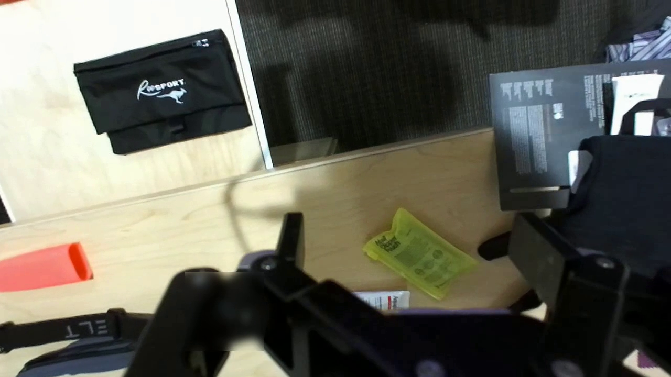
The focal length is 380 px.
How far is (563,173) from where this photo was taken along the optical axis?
1.128 ft

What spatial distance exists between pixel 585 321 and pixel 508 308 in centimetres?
35.0

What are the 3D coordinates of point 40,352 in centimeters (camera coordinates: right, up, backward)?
(-35.2, -19.4, -45.6)

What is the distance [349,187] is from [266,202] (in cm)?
8.5

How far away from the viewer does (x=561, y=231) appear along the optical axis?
34.2 cm

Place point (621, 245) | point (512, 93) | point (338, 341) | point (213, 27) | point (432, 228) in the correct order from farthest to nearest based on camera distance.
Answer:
point (213, 27) → point (432, 228) → point (512, 93) → point (621, 245) → point (338, 341)

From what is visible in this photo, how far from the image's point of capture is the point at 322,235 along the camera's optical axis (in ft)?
1.29

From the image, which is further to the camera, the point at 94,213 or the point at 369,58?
the point at 369,58

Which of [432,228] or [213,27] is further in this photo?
[213,27]

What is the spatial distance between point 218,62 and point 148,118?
10.5 centimetres

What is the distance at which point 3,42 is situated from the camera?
1.394 ft

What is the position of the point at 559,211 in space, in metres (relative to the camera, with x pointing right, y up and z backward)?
(0.201, -0.020, -0.349)

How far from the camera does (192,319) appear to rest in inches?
3.58

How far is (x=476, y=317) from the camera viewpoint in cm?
9.6

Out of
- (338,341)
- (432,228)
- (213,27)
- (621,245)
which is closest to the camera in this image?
(338,341)

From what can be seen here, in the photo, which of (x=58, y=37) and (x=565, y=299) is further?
(x=58, y=37)

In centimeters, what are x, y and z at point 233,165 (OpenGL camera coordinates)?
(-12.3, 2.8, -45.5)

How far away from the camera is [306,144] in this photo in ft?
3.59

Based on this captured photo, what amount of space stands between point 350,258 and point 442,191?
115 millimetres

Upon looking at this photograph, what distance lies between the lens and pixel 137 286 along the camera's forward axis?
0.42m

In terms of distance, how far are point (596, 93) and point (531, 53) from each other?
2.747 ft

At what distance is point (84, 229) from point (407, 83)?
901 millimetres

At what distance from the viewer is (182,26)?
0.41m
